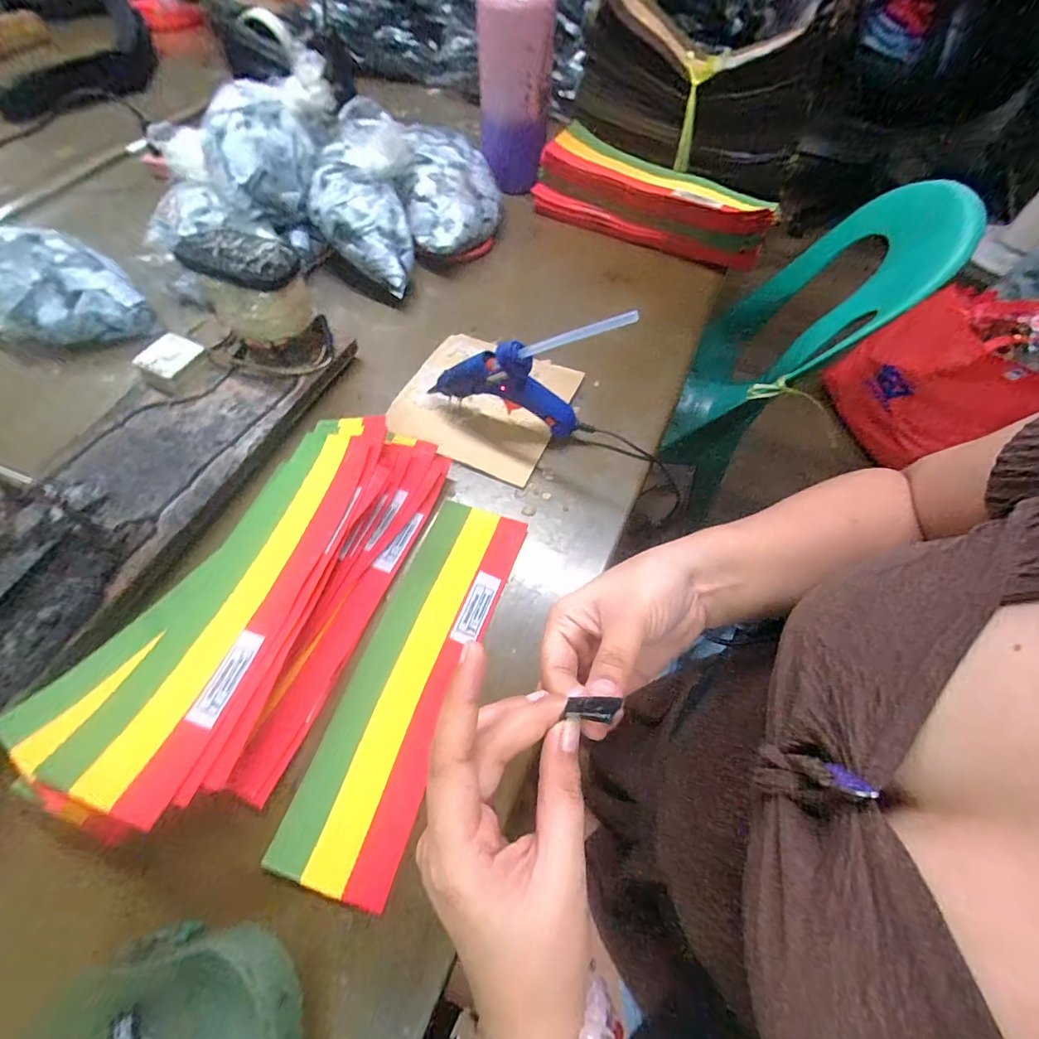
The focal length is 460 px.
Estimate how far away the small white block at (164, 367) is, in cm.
44.0
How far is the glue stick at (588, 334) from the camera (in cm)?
34.6
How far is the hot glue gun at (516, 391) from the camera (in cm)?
41.6
